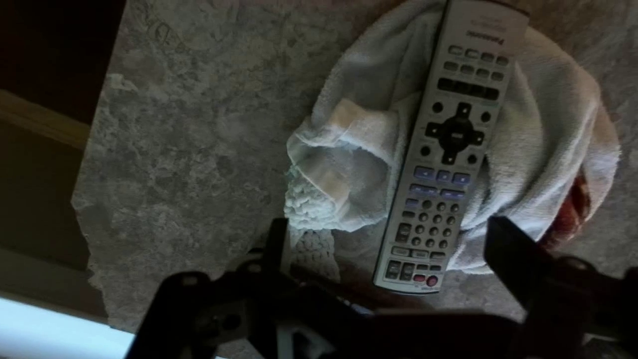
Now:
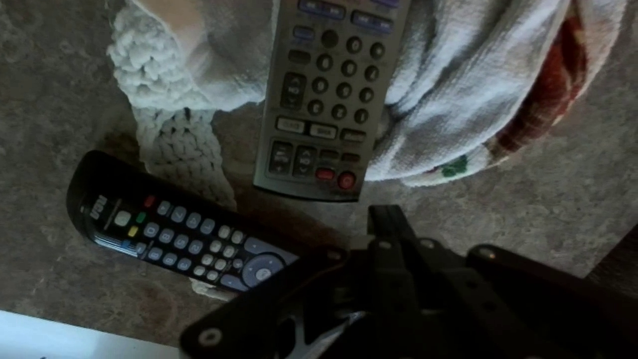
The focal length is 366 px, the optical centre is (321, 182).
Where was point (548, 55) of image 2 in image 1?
[562, 205]
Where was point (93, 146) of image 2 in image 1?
[252, 241]
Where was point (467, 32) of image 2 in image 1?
[509, 196]
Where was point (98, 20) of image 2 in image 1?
[269, 170]
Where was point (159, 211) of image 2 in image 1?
hidden
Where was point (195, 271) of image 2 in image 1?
hidden
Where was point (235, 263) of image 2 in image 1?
hidden
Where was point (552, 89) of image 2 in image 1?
[565, 225]
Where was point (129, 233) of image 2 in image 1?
hidden
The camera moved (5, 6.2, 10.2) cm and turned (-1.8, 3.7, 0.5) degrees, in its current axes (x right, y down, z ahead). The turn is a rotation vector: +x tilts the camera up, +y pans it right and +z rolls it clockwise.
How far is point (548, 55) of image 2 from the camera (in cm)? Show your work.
In image 1: (562, 205)
Lens distortion: small
Corrected for the turn = (562, 205) rotated by (1.8, -3.7, -0.5) degrees = (529, 191)
Shift in y = 191 - 55 = 136 px
Pixels from centre = 191 - 182 = 9 px
Depth = (focal length * move down - pixels from centre * move ahead) / shift = (366 * 6.2 - 9 * 10.2) / 136 = (2269.2 - 91.8) / 136 = 2177.4 / 136 = 16.0 cm
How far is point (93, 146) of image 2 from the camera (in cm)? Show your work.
In image 1: (252, 241)
Lens distortion: small
Corrected for the turn = (252, 241) rotated by (1.8, -3.7, -0.5) degrees = (228, 231)
Shift in x = 228 - 93 = 135 px
Pixels from centre = 228 - 321 = -93 px
Depth = (focal length * move right - pixels from centre * move ahead) / shift = (366 * 5 - (-93) * 10.2) / 135 = (1830 - (-948.6)) / 135 = 2778.6 / 135 = 20.6 cm
